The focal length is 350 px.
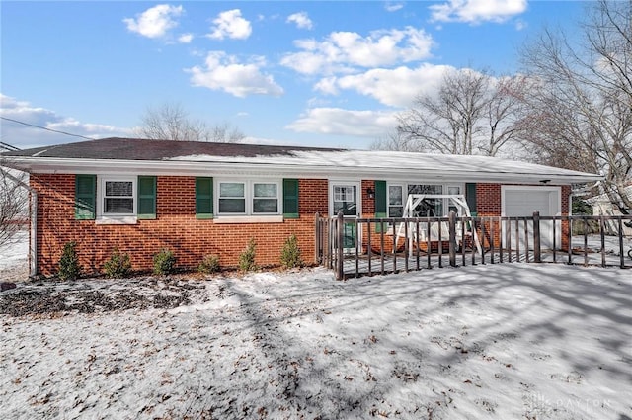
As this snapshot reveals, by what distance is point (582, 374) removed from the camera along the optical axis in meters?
3.18

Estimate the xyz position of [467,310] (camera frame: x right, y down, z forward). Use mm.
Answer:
(2074, 1378, 4777)

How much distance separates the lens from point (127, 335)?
14.0ft

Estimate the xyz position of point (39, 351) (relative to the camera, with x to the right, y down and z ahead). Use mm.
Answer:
(-3028, 1549, 3830)

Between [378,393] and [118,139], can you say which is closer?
[378,393]

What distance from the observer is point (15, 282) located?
7410 mm

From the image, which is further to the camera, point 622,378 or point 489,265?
point 489,265

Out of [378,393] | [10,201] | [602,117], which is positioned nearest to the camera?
[378,393]

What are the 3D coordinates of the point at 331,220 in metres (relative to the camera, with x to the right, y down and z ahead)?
(0.33, 0.24, 7.56)

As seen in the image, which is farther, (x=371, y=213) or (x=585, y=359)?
(x=371, y=213)

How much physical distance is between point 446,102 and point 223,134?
2278 cm

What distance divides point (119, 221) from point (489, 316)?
7.99m

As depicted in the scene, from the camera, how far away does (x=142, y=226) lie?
333 inches

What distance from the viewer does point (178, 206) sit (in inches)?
342

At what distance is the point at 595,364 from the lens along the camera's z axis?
3348 millimetres

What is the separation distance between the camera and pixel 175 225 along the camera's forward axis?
8648 mm

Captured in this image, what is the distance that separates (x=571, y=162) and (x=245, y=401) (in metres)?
23.5

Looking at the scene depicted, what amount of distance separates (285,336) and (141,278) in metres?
5.04

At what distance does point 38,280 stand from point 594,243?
60.8 feet

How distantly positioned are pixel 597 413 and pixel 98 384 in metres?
4.08

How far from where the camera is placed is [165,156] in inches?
344

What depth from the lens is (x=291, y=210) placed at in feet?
31.2

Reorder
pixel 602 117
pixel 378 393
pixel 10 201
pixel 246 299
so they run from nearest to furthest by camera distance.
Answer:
1. pixel 378 393
2. pixel 246 299
3. pixel 10 201
4. pixel 602 117
